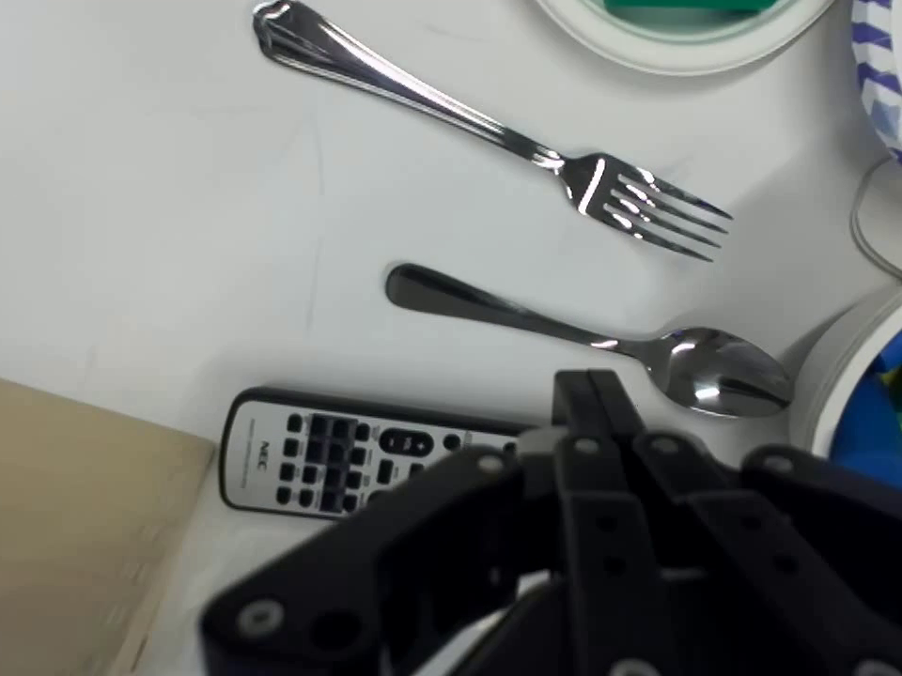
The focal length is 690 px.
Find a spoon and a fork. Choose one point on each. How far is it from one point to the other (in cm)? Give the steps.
Spoon: at (500, 311), depth ≈ 27.8 cm
Fork: at (453, 111), depth ≈ 25.5 cm
Difference across the image ≈ 7.5 cm
Depth difference = 27.8 - 25.5 = 2.3 cm
Total distance = √(difference across the image² + depth difference²) = √(7.5² + 2.3²) = 7.8 cm
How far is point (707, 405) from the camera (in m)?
0.293
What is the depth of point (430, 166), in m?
0.260
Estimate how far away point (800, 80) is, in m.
0.268
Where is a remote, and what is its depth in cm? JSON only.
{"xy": [293, 461], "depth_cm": 26.1}
